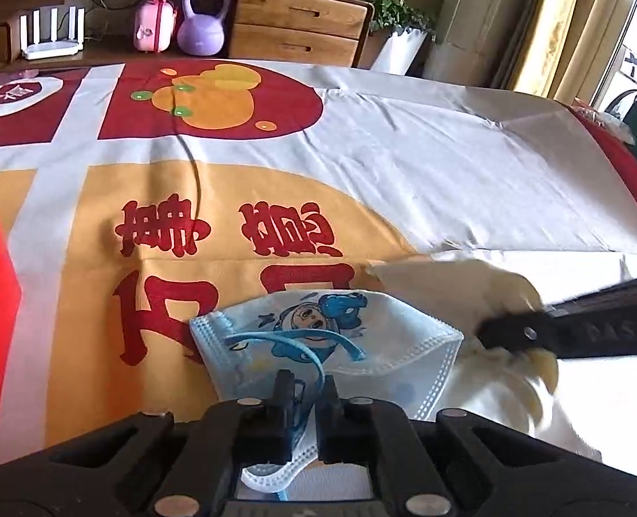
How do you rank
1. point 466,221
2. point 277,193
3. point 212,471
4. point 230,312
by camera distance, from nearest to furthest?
point 212,471, point 230,312, point 277,193, point 466,221

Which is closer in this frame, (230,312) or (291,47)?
(230,312)

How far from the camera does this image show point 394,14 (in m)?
1.514

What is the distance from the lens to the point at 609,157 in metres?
0.490

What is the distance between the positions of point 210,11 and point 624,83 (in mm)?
1910

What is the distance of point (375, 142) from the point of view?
393 mm

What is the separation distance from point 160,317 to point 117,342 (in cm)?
2.3

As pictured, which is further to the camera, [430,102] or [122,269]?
[430,102]

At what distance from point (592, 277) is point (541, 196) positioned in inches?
5.25

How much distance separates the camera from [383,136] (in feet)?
1.341

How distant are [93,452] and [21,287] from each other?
0.157 m

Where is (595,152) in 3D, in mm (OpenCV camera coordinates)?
(387, -151, 496)

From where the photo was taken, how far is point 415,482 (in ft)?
0.207

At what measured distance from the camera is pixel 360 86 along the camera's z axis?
511 millimetres

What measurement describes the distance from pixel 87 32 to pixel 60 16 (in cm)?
16.8

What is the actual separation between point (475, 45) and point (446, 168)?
157.1cm

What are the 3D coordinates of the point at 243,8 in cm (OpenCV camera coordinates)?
(-26.2, -91.0, 134.8)

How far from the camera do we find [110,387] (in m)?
0.157

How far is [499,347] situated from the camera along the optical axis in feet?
0.605

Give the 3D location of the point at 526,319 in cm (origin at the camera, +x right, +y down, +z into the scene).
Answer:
(9.0, 2.6, 16.8)

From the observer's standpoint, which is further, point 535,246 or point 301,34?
point 301,34

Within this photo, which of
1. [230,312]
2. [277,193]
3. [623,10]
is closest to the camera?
[230,312]

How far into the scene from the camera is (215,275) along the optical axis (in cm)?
21.6
